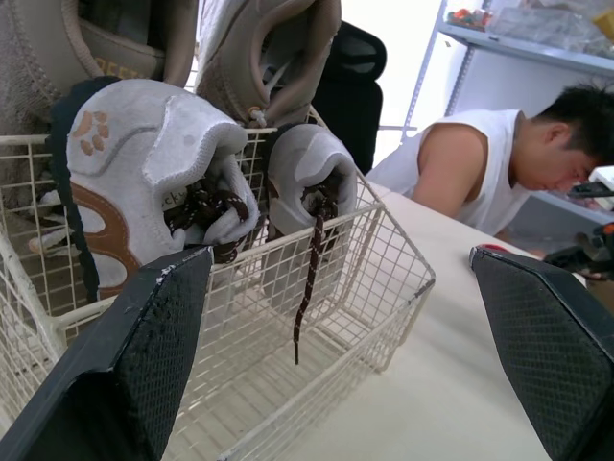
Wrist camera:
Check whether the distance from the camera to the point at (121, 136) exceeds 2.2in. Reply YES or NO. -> YES.
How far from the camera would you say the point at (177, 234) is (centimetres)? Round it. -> Around 16cm.
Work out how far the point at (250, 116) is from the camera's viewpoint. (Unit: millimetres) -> Around 253mm.
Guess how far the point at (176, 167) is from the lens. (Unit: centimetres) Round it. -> Around 13cm.
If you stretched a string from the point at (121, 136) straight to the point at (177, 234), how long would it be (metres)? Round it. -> Around 0.04m.
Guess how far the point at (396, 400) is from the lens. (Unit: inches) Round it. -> Around 13in.
